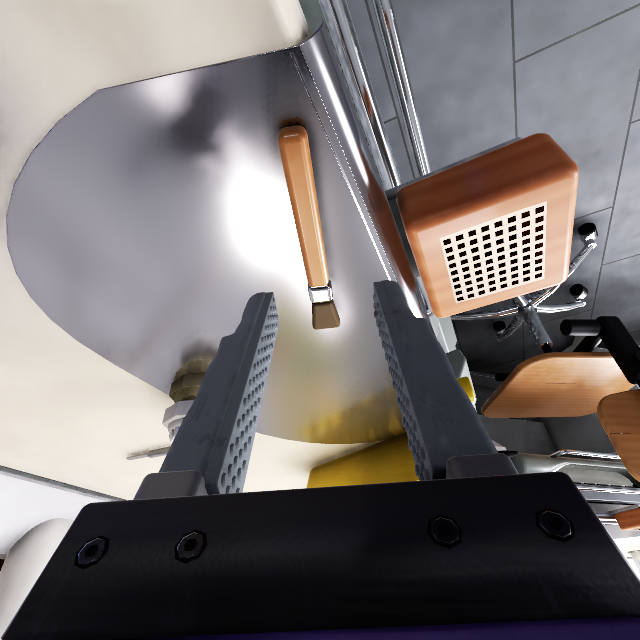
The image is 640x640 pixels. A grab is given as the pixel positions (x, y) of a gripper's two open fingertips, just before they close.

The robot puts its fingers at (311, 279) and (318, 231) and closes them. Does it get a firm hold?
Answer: No

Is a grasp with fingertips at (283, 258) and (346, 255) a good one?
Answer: Yes

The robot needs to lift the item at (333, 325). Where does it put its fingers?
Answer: [[284, 250], [343, 243]]

